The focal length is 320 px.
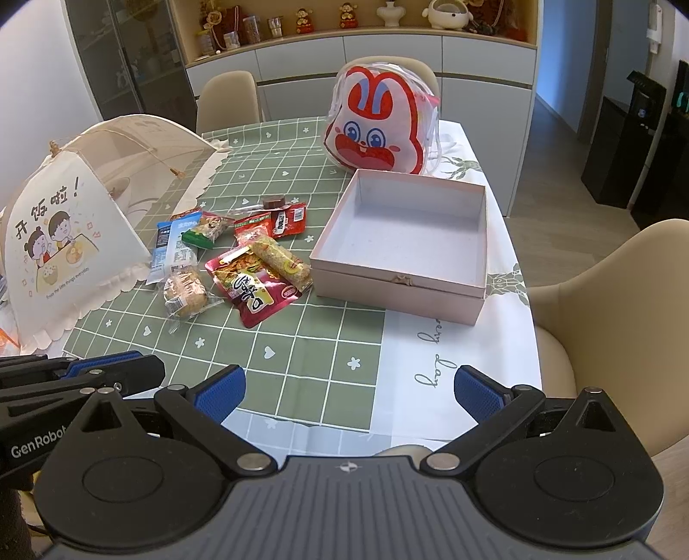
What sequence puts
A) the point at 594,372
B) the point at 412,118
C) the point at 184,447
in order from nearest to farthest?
the point at 184,447 < the point at 412,118 < the point at 594,372

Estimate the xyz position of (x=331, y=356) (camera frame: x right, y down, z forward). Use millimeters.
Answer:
(-19, 71, 349)

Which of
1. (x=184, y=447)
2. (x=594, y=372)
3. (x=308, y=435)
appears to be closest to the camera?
(x=184, y=447)

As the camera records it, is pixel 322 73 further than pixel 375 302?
Yes

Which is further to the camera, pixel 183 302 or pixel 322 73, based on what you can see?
pixel 322 73

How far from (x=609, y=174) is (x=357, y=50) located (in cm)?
176.7

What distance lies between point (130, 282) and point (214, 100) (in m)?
1.05

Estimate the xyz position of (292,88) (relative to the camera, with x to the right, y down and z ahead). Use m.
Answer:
(-0.269, -0.953, 1.280)

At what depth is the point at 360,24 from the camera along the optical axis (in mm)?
1169

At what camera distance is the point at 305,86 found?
1.26m

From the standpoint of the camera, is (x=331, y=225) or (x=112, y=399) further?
(x=331, y=225)

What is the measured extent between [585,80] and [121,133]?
335.7 centimetres

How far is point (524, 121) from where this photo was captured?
3.867 ft

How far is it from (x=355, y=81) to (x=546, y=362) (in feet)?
2.32

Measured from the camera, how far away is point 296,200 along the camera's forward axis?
546 mm

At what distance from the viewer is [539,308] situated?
0.69 meters

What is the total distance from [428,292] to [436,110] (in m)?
0.30

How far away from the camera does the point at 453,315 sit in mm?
351

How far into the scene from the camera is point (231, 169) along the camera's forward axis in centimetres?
65.6

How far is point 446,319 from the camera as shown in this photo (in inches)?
14.19

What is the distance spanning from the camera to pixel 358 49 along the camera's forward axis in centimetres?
110.0

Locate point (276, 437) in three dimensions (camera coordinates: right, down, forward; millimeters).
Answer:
(-74, 148, 297)

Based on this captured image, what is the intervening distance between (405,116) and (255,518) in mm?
511
